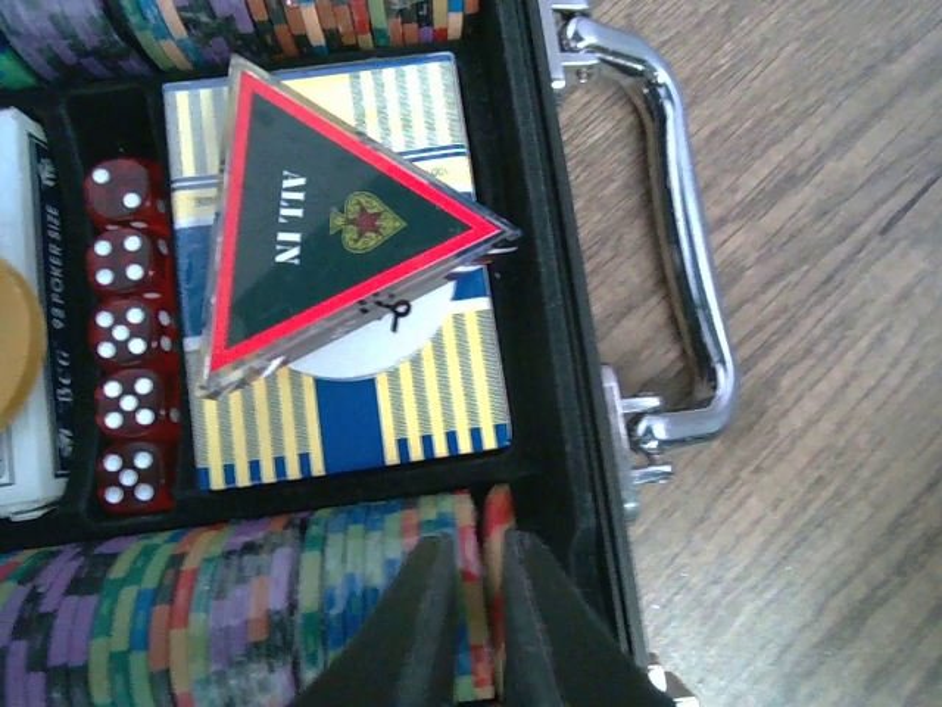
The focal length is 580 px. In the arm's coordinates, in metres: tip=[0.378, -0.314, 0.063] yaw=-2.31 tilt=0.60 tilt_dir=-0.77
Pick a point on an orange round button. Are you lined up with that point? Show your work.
Orange round button: at (21, 315)
Going straight down, the gripper lands at: (479, 561)
Gap right in the image ≈ -0.095 m
Gap up in the image ≈ 0.048 m
Image right, in the arm's axes = (cos(yaw), sin(yaw)) = (cos(-2.31), sin(-2.31)) = (-0.674, -0.739)
Image up, in the arm's axes = (-sin(yaw), cos(yaw)) = (0.739, -0.674)
Move = gap right · image right + gap up · image up = -0.095 · (-0.674, -0.739) + 0.048 · (0.739, -0.674) = (0.100, 0.038) m
New position = tip + move = (0.378, -0.314) + (0.100, 0.038) = (0.478, -0.276) m
Distance to move = √(0.100² + 0.038²) = 0.107 m
Lined up (within 0.02 m)? 0.107 ≥ 0.02, so no
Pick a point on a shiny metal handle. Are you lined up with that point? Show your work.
Shiny metal handle: at (626, 58)
Going straight down, the gripper lands at: (479, 561)
Gap right in the image ≈ 0.039 m
Gap up in the image ≈ 0.115 m
Image right, in the arm's axes = (cos(yaw), sin(yaw)) = (cos(-2.31), sin(-2.31)) = (-0.674, -0.739)
Image up, in the arm's axes = (-sin(yaw), cos(yaw)) = (0.739, -0.674)
Move = gap right · image right + gap up · image up = 0.039 · (-0.674, -0.739) + 0.115 · (0.739, -0.674) = (0.059, -0.106) m
New position = tip + move = (0.378, -0.314) + (0.059, -0.106) = (0.437, -0.420) m
Distance to move = √(0.059² + (-0.106)²) = 0.121 m
Lined up (within 0.02 m)? 0.121 ≥ 0.02, so no
